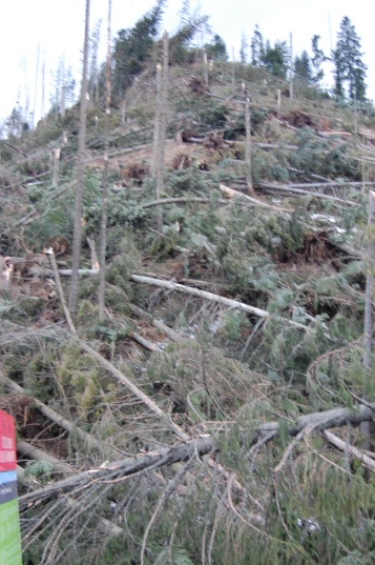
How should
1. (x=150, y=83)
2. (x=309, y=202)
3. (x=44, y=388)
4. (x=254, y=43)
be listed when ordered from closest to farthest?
(x=44, y=388)
(x=309, y=202)
(x=150, y=83)
(x=254, y=43)

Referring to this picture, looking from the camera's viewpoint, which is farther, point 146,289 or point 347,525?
point 146,289

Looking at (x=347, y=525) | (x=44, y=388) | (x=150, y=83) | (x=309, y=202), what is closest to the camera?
(x=347, y=525)

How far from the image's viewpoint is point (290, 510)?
15.2 feet

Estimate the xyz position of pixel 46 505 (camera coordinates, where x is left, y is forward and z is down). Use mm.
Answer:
(1242, 6324, 1966)

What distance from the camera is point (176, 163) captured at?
16696 mm

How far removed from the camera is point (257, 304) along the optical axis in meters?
10.2

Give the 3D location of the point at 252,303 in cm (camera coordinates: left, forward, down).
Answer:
(-94, 1032, 30)

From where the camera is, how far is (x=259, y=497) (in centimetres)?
493

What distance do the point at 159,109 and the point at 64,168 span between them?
98.0 inches

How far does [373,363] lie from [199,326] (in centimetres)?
421

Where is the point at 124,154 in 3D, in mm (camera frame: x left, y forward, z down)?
(1660, 18972, -3377)

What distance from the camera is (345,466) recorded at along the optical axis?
4.85m

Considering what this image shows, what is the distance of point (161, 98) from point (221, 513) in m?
12.2

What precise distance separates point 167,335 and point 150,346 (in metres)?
0.45

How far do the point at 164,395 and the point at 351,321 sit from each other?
2.44 m

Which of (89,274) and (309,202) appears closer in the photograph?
(89,274)

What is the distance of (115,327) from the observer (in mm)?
9709

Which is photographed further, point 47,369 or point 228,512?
point 47,369

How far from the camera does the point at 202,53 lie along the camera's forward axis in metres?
33.9

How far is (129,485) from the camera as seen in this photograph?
604 cm

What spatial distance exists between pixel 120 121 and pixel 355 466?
2003 centimetres

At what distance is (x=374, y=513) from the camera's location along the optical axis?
15.4 ft
